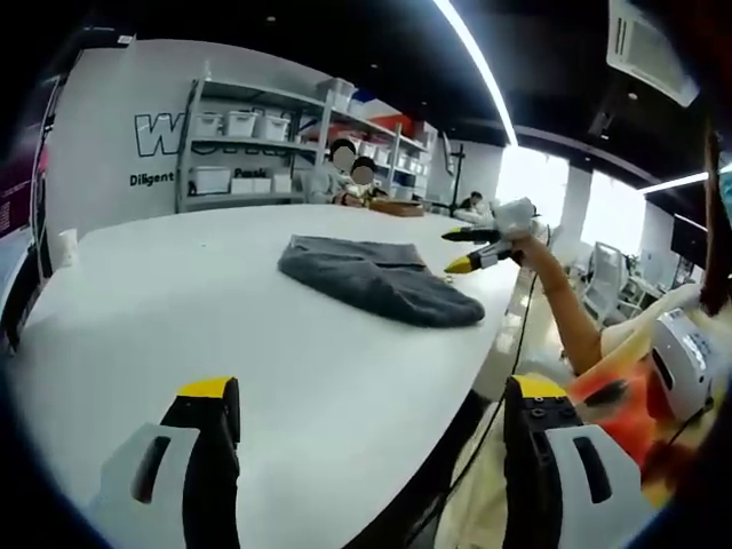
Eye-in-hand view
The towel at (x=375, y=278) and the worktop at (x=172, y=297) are 33 centimetres apart.
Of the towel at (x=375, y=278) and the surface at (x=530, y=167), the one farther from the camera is the surface at (x=530, y=167).
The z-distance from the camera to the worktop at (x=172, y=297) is 27 centimetres.
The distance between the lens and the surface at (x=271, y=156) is 260 centimetres.
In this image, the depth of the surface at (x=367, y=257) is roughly 54 centimetres.
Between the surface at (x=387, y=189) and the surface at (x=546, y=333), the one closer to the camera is the surface at (x=546, y=333).
